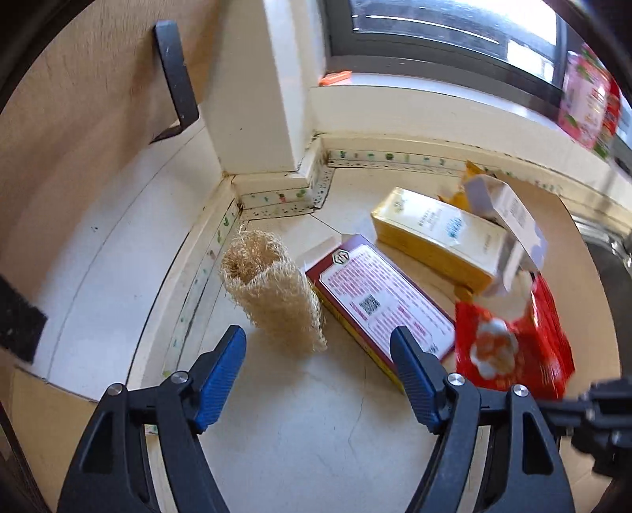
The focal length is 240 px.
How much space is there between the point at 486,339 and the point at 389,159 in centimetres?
27.4

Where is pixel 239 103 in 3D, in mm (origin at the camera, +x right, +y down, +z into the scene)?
(-72, -157, 187)

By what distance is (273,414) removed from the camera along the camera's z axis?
0.501 ft

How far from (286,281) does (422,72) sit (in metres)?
0.404

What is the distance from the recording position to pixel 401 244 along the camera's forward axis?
20.9cm

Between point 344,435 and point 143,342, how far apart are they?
16.7cm

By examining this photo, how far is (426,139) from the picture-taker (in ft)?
0.912

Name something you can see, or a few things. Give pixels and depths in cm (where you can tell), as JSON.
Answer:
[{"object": "tan loofah", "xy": [272, 292], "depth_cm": 12.8}, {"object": "maroon box", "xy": [378, 303], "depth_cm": 16.6}, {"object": "gold box", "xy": [434, 236], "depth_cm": 17.6}, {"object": "black bracket", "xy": [173, 75]}]

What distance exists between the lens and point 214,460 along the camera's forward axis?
0.428ft

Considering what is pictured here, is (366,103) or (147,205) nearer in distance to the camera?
(147,205)

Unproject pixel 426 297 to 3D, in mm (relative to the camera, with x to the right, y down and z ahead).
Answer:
(81, 22, 162)

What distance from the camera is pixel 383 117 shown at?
0.881 ft

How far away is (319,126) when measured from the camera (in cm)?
29.4

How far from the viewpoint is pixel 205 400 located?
67 millimetres

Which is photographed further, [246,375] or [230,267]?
[246,375]

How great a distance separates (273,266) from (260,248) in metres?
0.029

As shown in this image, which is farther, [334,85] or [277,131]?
[334,85]

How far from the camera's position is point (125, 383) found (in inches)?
5.04
